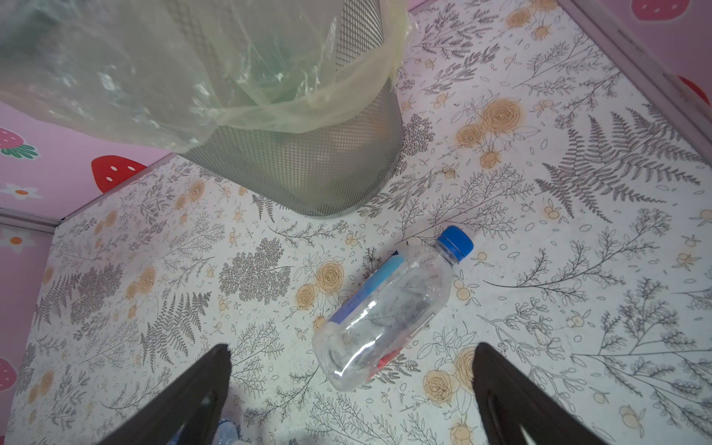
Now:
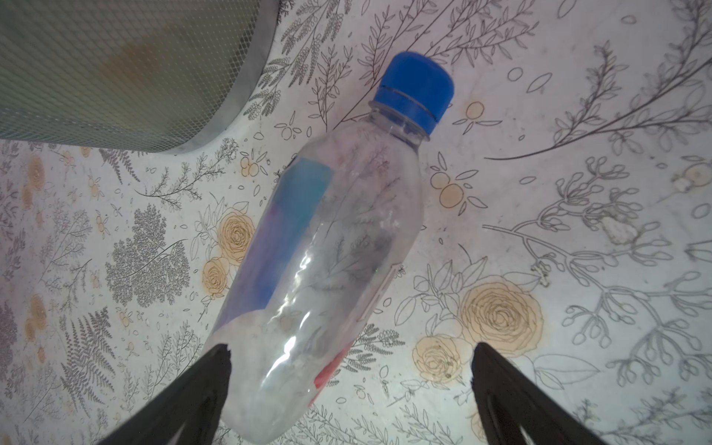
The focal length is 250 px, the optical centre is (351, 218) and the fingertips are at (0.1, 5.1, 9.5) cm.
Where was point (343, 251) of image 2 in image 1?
[395, 305]
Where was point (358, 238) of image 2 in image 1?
[407, 300]
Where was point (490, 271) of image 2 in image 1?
[477, 341]
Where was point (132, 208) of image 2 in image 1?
[261, 236]
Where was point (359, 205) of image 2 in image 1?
[412, 282]
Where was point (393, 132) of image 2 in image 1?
[442, 254]
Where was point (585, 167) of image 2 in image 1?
[529, 301]
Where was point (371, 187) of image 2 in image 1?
[420, 275]
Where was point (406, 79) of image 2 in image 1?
[453, 237]
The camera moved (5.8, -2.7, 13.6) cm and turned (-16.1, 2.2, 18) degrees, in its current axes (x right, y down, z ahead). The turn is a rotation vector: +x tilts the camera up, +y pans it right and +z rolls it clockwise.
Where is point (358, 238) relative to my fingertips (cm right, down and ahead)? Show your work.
Same point in image 1: (407, 300)
Lens distortion: small, but non-square pixels can throw off triangulation
Depth ≈ 9.9 cm
Right of the camera = (x - centre x) * depth / focal length = (358 - 351) * 9.9 / 250 = 0.3 cm
Down from the camera = (y - centre y) * depth / focal length = (238 - 218) * 9.9 / 250 = 0.8 cm
Offset = (right, down, depth) - fingertips = (0.3, 0.8, 9.9) - (0.1, 5.1, 9.5) = (0.2, -4.3, 0.4) cm
Would closing now pinch that exact spot? no
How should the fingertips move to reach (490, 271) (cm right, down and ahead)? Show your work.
Same point in image 1: (477, 341)
Lens distortion: small, but non-square pixels can throw off triangulation
Depth ≈ 13.3 cm
Right of the camera ≈ 7.4 cm
Down from the camera ≈ 2.6 cm
Offset = (right, down, depth) - fingertips = (7.4, 2.6, 13.3) - (0.1, 5.1, 9.5) = (7.3, -2.5, 3.8) cm
Would closing now pinch that exact spot? no
